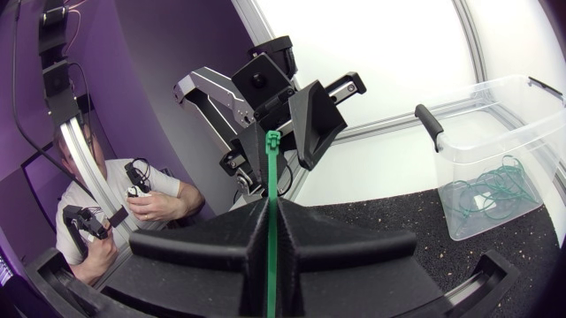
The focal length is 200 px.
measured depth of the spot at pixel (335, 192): 47.9 cm
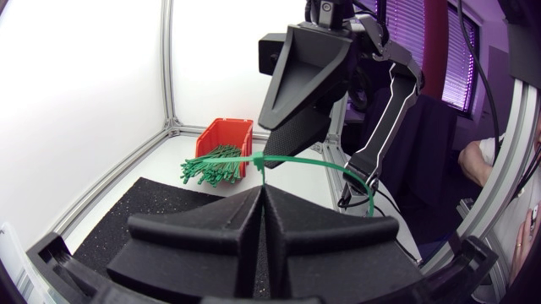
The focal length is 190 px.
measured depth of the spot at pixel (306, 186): 55.7 cm
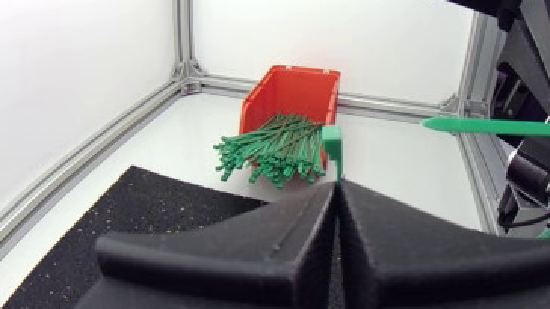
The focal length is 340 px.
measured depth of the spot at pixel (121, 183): 54.1 cm
